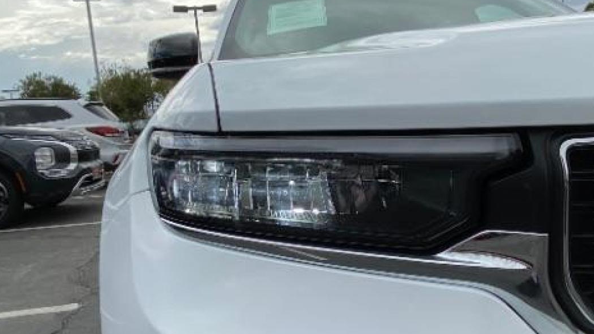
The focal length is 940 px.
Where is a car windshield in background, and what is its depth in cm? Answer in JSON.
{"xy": [369, 9], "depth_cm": 378.3}
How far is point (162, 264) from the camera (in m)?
2.118
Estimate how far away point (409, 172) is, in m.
1.986
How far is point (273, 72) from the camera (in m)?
2.112
